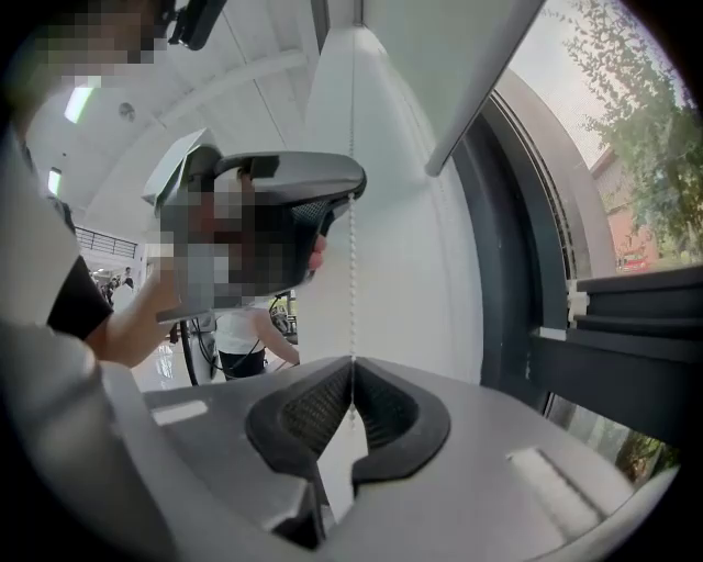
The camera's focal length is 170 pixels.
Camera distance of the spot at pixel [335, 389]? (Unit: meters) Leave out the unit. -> 0.081
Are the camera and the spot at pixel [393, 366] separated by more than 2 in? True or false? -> True.
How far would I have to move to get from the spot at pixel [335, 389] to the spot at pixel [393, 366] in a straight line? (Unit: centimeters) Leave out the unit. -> 3.6
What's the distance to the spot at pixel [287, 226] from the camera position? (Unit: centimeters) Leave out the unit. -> 11.6
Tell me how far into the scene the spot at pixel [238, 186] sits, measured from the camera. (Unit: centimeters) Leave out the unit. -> 8.5
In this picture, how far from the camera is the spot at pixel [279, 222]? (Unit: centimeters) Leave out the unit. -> 11.1
